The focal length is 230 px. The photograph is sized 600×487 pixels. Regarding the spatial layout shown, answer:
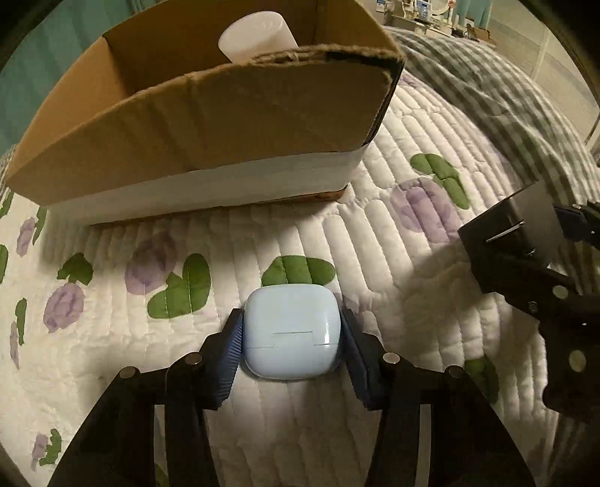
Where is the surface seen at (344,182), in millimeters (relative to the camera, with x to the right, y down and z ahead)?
(29, -39, 116)

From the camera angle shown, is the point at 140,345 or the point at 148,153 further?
the point at 140,345

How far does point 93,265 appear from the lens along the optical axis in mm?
123

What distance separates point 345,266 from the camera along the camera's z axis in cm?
12.1

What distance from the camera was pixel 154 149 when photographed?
0.069 metres

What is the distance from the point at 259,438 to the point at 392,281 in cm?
10.6

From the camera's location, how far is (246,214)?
0.137 m

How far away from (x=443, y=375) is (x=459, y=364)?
4.5 centimetres

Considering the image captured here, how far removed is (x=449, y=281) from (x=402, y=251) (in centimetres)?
3.3

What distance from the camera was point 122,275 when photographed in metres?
0.120

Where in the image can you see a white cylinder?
(257, 33)

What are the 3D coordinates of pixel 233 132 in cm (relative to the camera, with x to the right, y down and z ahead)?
(-2.0, -4.3, 7.0)

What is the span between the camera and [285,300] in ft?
0.344

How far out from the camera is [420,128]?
13.4 centimetres

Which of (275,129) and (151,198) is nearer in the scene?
(275,129)

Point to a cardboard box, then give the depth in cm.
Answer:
[224,124], 6.6 cm

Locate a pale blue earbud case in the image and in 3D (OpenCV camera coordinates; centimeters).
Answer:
[291, 331], at (0.0, 3.3, 9.7)

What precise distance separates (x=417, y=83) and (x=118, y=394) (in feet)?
0.982

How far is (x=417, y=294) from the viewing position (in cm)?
10.7

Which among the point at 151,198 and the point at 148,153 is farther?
the point at 151,198
